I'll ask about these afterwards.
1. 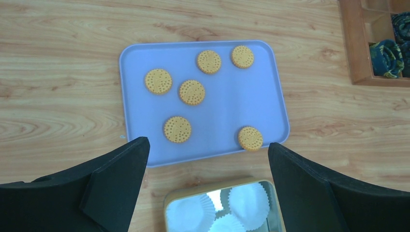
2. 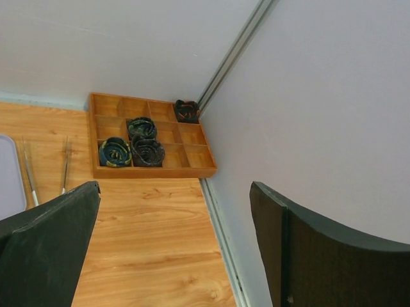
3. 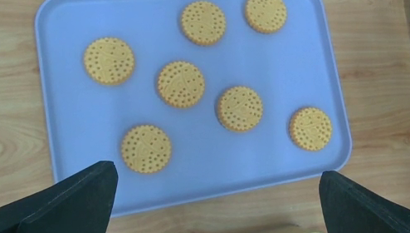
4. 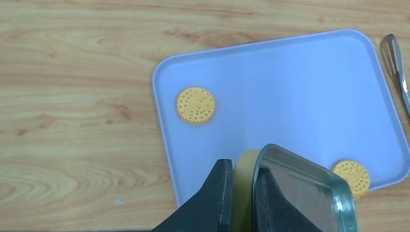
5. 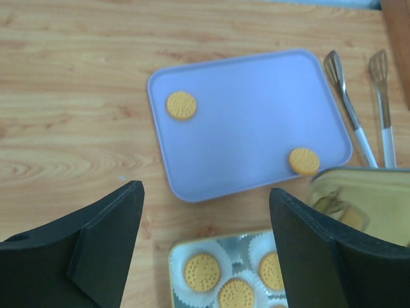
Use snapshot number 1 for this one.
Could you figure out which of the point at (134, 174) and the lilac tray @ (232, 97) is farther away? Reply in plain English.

The lilac tray @ (232, 97), by depth.

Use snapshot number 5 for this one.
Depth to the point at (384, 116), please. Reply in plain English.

Approximately 18.7 inches.

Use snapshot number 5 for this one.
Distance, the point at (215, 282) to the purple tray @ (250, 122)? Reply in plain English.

Straight line: 9.7 inches.

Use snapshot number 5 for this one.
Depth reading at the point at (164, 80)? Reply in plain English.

Depth: 17.9 inches.

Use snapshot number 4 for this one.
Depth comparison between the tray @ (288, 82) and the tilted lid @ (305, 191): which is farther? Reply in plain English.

I'd go with the tray.

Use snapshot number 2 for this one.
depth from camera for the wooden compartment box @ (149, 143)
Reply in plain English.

Looks like 28.8 inches.

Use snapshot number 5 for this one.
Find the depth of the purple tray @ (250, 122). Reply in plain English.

Somewhere near 17.9 inches.

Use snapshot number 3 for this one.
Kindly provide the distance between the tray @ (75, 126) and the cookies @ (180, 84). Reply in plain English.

That's roughly 4.3 inches.

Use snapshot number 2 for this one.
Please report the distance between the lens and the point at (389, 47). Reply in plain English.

It's about 18.5 inches away.

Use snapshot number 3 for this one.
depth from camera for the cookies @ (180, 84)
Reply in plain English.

Roughly 14.4 inches from the viewpoint.

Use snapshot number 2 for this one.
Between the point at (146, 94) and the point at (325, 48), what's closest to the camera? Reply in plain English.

It looks like the point at (325, 48) is nearer.

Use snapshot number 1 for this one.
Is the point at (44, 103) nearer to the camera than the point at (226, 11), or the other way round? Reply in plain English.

The point at (44, 103) is in front.

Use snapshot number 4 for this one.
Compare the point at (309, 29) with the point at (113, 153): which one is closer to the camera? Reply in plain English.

The point at (113, 153), I think.

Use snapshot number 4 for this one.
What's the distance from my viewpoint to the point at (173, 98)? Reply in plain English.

18.3 inches from the camera.

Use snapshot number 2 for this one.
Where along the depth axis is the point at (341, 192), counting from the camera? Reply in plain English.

Roughly 20.9 inches.

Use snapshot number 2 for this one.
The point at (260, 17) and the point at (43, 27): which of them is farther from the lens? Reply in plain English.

It's the point at (260, 17).

